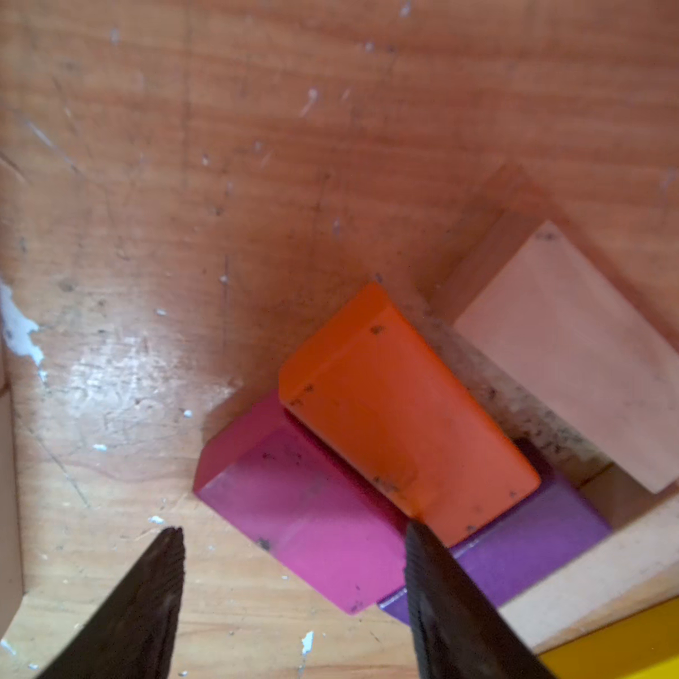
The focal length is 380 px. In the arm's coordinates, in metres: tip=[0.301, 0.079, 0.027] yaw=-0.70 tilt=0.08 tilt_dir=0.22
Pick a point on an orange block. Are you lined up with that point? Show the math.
Orange block: pixel (404, 412)
Going straight down, the gripper lands at: (298, 548)
Error right in the image ≈ 0.022 m
Error up in the image ≈ 0.038 m
Image right, in the arm's axes = (cos(yaw), sin(yaw)) = (cos(-0.70), sin(-0.70)) = (0.765, -0.644)
Image up, in the arm's axes = (-sin(yaw), cos(yaw)) = (0.644, 0.765)
Move = error right × image right + error up × image up = 0.022 × (0.765, -0.644) + 0.038 × (0.644, 0.765) = (0.041, 0.015) m
Target = tip + move = (0.301, 0.079) + (0.041, 0.015) = (0.342, 0.094) m
Length of the move = √(0.041² + 0.015²) = 0.044 m
Lined up (within 0.02 m)? 0.044 ≥ 0.02, so no
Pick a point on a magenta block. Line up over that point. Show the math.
Magenta block: pixel (280, 499)
Going straight down, the gripper lands at: (298, 548)
Error right in the image ≈ -0.004 m
Error up in the image ≈ 0.016 m
Image right, in the arm's axes = (cos(yaw), sin(yaw)) = (cos(-0.70), sin(-0.70)) = (0.765, -0.644)
Image up, in the arm's axes = (-sin(yaw), cos(yaw)) = (0.644, 0.765)
Move = error right × image right + error up × image up = -0.004 × (0.765, -0.644) + 0.016 × (0.644, 0.765) = (0.007, 0.015) m
Target = tip + move = (0.301, 0.079) + (0.007, 0.015) = (0.308, 0.094) m
Length of the move = √(0.007² + 0.015²) = 0.017 m
Already lined up (within 0.02 m)? 0.017 < 0.02, so yes
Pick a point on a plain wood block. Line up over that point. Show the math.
Plain wood block: pixel (585, 359)
Going straight down, the gripper lands at: (298, 548)
Error right in the image ≈ 0.060 m
Error up in the image ≈ 0.049 m
Image right, in the arm's axes = (cos(yaw), sin(yaw)) = (cos(-0.70), sin(-0.70)) = (0.765, -0.644)
Image up, in the arm's axes = (-sin(yaw), cos(yaw)) = (0.644, 0.765)
Move = error right × image right + error up × image up = 0.060 × (0.765, -0.644) + 0.049 × (0.644, 0.765) = (0.077, -0.001) m
Target = tip + move = (0.301, 0.079) + (0.077, -0.001) = (0.378, 0.078) m
Length of the move = √(0.077² + (-0.001)²) = 0.077 m
Already lined up (within 0.02 m)? 0.077 ≥ 0.02, so no
